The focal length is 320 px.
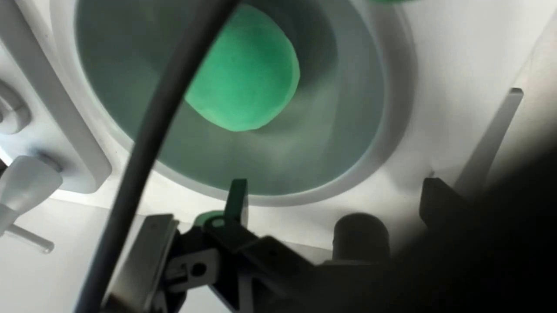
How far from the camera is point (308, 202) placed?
0.622 ft

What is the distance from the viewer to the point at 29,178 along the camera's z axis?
0.607 feet

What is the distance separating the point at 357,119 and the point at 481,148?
55 mm

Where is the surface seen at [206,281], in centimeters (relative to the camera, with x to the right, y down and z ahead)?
(-2.6, 4.5, 11.6)

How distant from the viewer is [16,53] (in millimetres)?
144

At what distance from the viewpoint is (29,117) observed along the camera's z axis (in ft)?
0.55

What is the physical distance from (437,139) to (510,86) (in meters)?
0.03

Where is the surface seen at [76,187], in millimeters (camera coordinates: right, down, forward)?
(-132, 20, 209)

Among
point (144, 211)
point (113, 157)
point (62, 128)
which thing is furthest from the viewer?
point (144, 211)

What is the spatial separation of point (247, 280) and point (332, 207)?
4.12 inches

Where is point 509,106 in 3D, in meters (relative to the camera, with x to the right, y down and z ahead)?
(0.089, -0.019, 0.123)

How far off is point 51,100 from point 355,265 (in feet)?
0.54

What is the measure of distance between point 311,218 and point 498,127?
113 millimetres

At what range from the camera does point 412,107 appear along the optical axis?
0.13 metres

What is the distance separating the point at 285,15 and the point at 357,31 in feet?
0.12

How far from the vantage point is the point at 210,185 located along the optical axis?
0.660 feet

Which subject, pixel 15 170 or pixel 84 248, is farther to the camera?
pixel 84 248

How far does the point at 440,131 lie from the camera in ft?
0.45

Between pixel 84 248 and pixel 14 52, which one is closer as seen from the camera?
pixel 14 52

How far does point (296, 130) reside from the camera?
0.609 feet

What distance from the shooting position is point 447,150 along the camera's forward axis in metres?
0.14

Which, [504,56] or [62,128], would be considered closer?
[504,56]

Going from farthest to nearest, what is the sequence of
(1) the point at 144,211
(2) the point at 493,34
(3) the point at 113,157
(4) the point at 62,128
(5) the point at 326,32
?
(1) the point at 144,211, (3) the point at 113,157, (4) the point at 62,128, (5) the point at 326,32, (2) the point at 493,34
